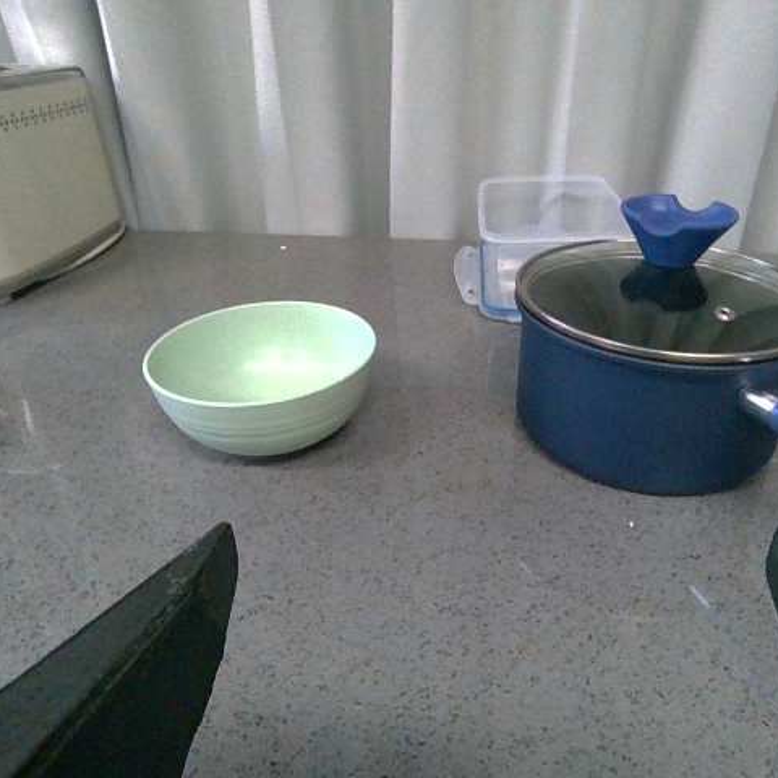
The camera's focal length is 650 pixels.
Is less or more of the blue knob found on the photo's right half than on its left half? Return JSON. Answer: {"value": "more"}
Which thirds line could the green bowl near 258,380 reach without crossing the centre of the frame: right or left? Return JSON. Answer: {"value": "left"}
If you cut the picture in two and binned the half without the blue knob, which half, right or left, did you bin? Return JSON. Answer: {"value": "left"}
